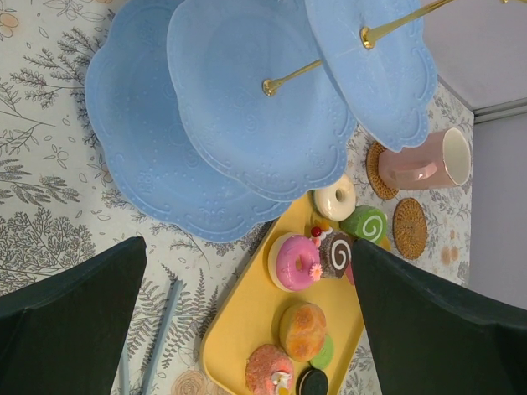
If the wrist camera were remounted upside down, on which side of the pink donut at pixel (292, 258) would the gripper show up in its photos, right or left?
right
Should an alarm that triggers when the pink donut at pixel (292, 258) is right of the gripper in the camera view stay silent?
no
